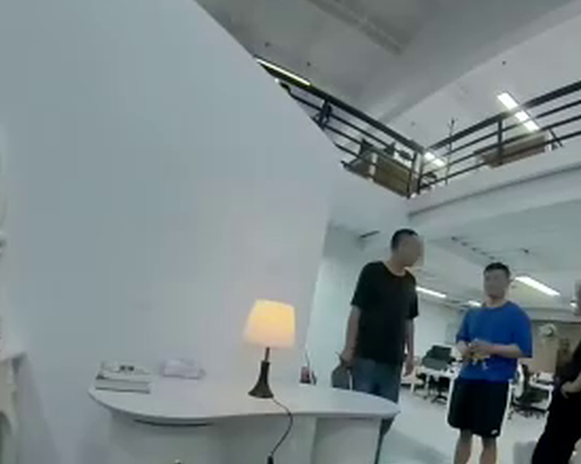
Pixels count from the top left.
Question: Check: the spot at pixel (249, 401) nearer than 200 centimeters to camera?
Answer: yep

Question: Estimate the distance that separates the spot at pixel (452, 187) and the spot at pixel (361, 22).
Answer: 3.328 meters

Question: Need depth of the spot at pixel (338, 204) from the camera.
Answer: 4.002 meters

